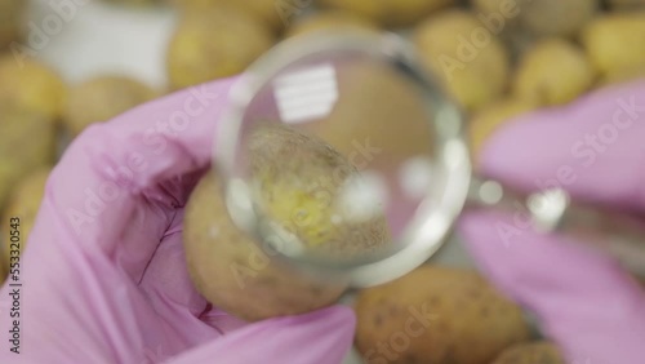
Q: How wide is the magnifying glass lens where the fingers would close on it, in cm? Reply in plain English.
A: 6 centimetres
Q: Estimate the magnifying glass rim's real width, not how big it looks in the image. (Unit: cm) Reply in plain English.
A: Probably around 6 centimetres.
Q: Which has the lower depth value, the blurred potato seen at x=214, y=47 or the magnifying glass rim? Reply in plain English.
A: The magnifying glass rim sits closer.
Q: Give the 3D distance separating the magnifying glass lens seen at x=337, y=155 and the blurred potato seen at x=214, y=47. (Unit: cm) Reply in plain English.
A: Around 16 centimetres, point to point.
